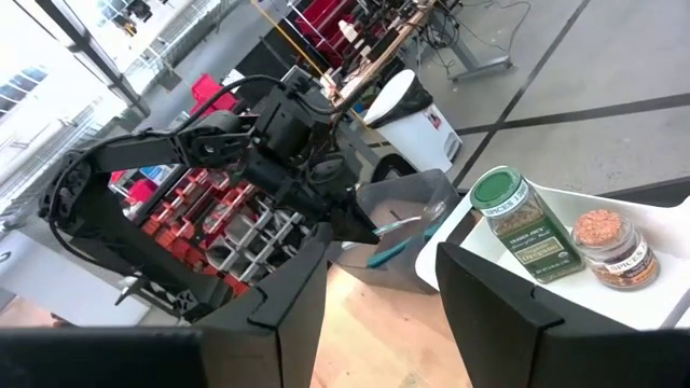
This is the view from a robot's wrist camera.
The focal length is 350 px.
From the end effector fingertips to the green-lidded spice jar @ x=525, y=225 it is 21.3 cm.
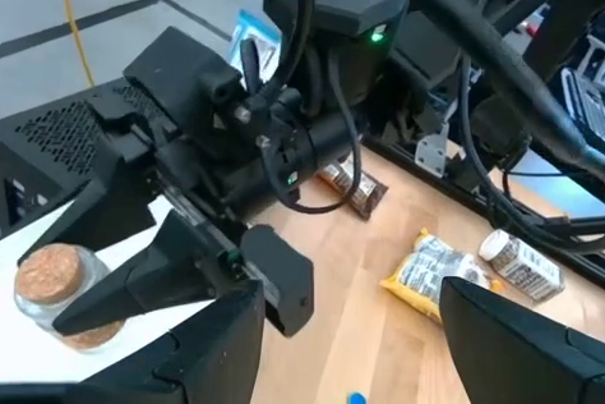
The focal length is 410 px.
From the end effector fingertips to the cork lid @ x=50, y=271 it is 15.2 cm.
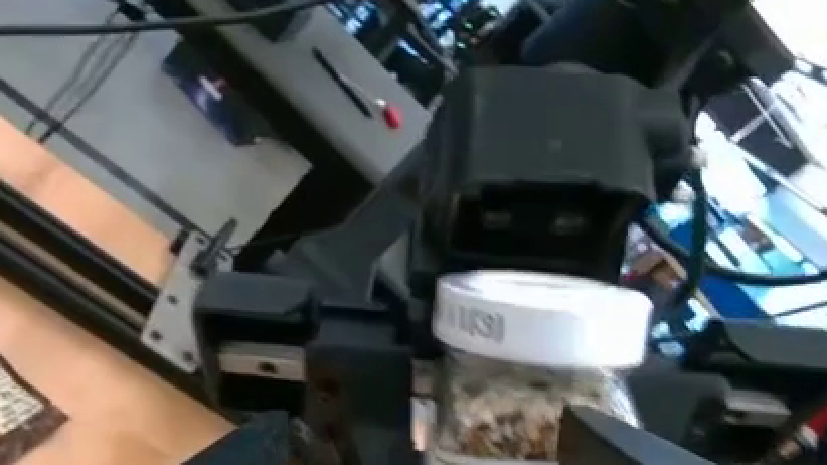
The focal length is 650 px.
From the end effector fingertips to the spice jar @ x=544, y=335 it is 3.1 cm.
